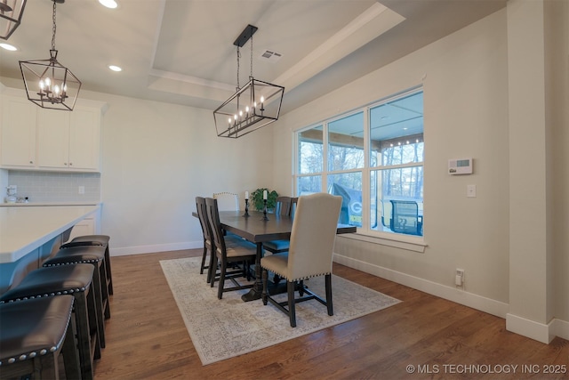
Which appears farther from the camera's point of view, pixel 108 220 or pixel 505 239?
pixel 108 220

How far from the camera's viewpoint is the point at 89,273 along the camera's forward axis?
1.60m

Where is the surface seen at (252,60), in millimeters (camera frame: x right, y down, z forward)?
(-476, -1946, 4004)

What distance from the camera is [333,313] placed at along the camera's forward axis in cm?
247

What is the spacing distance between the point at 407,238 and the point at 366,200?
0.82m

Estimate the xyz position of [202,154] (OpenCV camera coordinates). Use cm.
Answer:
(-166, -72, 535)

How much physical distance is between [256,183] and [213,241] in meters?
3.03

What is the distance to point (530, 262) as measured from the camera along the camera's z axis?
2.12m

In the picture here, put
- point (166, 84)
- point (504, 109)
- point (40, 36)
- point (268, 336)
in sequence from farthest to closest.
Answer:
point (166, 84) > point (40, 36) > point (504, 109) > point (268, 336)

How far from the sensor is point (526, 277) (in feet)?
7.02

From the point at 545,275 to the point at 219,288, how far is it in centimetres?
282

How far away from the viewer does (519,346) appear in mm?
1990

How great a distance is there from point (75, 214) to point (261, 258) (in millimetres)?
1601

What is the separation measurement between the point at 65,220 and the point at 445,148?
11.3 ft

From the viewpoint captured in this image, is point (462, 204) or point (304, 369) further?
point (462, 204)

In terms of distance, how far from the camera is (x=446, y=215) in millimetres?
2885

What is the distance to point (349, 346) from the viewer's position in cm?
197

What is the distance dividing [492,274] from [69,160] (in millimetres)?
5586

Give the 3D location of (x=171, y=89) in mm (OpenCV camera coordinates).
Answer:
(-1921, -1703, 4496)

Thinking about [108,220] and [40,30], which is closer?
[40,30]

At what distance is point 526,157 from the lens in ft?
7.05

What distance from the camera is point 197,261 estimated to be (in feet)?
13.9

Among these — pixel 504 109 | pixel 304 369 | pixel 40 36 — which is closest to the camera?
pixel 304 369
